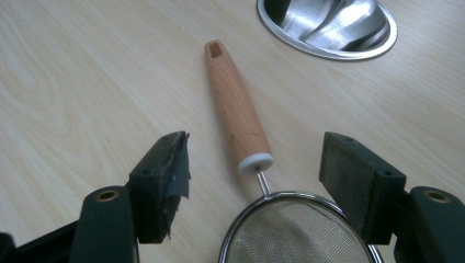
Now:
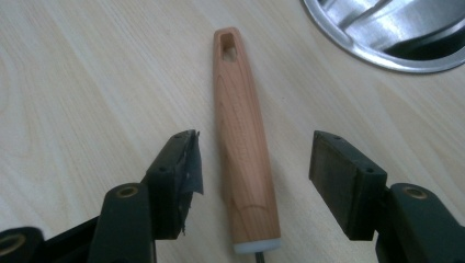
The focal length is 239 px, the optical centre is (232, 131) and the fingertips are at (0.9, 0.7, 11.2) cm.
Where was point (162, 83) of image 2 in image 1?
[170, 81]
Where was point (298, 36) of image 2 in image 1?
[265, 45]
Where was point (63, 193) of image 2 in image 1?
[98, 159]
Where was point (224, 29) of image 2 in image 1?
[210, 41]
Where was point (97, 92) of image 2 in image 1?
[120, 91]
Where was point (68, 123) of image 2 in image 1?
[100, 112]
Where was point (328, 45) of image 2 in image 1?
[287, 48]
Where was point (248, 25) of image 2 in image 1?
[228, 41]
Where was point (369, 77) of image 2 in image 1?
[321, 65]
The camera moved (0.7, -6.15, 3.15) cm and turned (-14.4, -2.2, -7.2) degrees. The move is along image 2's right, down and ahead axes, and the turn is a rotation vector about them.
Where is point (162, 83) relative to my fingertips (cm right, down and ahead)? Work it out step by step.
Match in image 1: (170, 81)
Lens distortion: small
Corrected for the turn = (170, 81) rotated by (14.4, 2.2, 7.2) degrees = (186, 6)
Disparity in y = 6 - 83 = -77 px
Pixels from centre = 6 - 131 = -125 px
Depth = (focal length × move down - pixels from centre × move ahead) / disparity = (239 × (-6.15) - (-125) × 3.15) / (-77) = (-1469.85 - (-393.75)) / (-77) = -1076.1 / (-77) = 14.0 cm
Right of the camera = (x - centre x) × depth / focal length = (162 - 232) × 14.0 / 239 = -4.1 cm
Down from the camera = (y - centre y) × depth / focal length = (83 - 131) × 14.0 / 239 = -2.8 cm
Offset = (right, down, depth) - fingertips = (-4.1, -2.8, 14.0) - (0.9, 0.7, 11.2) = (-5.0, -3.5, 2.8) cm
Is that point where the fingertips would close? no
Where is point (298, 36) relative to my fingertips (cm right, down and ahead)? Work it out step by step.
Match in image 1: (265, 45)
Lens distortion: small
Corrected for the turn = (265, 45) rotated by (14.4, 2.2, 7.2) degrees = (296, -26)
Disparity in y = -26 - 36 = -62 px
Pixels from centre = -26 - 131 = -157 px
Depth = (focal length × move down - pixels from centre × move ahead) / disparity = (239 × (-6.15) - (-157) × 3.15) / (-62) = (-1469.85 - (-494.55)) / (-62) = -975.3 / (-62) = 15.7 cm
Right of the camera = (x - centre x) × depth / focal length = (298 - 232) × 15.7 / 239 = 4.3 cm
Down from the camera = (y - centre y) × depth / focal length = (36 - 131) × 15.7 / 239 = -6.2 cm
Offset = (right, down, depth) - fingertips = (4.3, -6.2, 15.7) - (0.9, 0.7, 11.2) = (3.4, -6.9, 4.5) cm
Is that point where the fingertips would close? no
